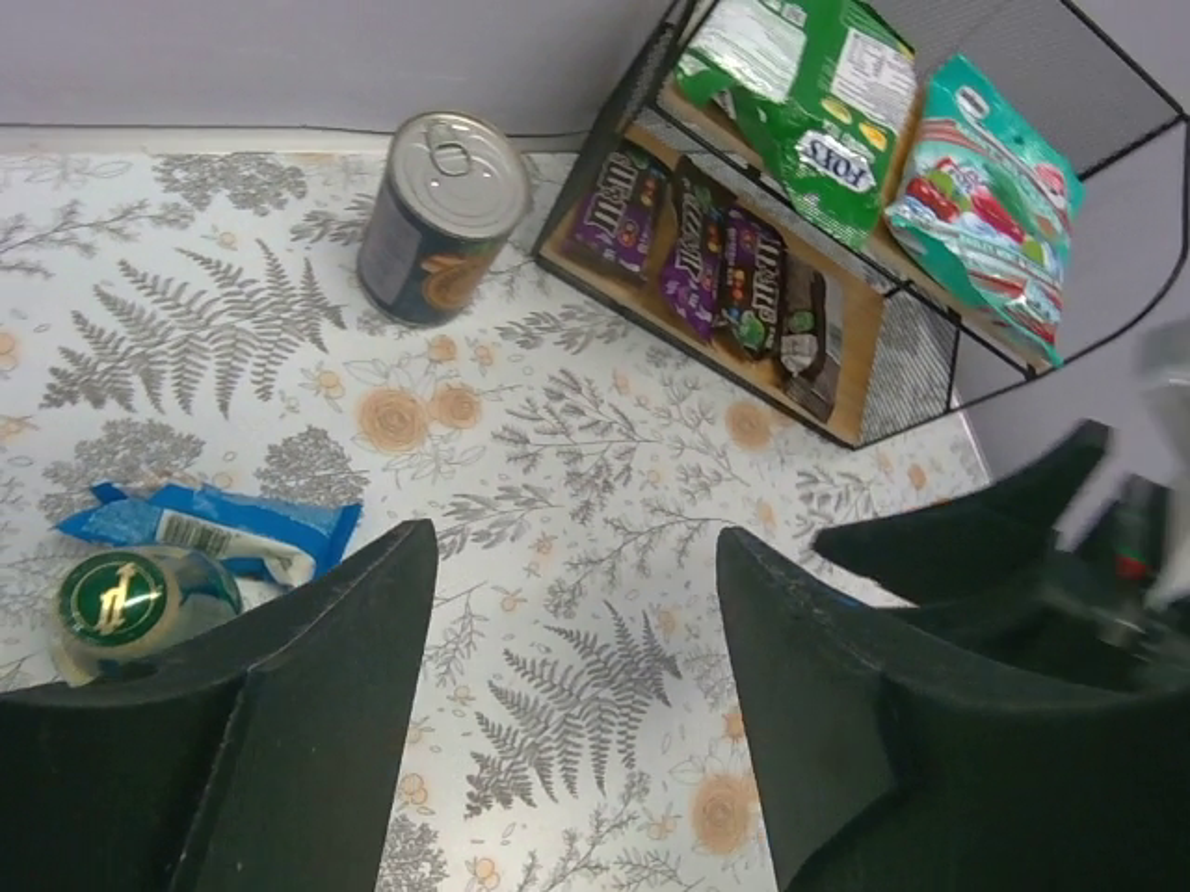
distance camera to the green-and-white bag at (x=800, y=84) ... 36.2 cm
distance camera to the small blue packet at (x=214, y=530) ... 33.7 cm
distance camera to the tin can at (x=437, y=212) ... 35.6 cm
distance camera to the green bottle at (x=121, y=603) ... 18.9 cm
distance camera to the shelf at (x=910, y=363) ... 64.6 cm
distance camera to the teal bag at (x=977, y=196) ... 40.7 cm
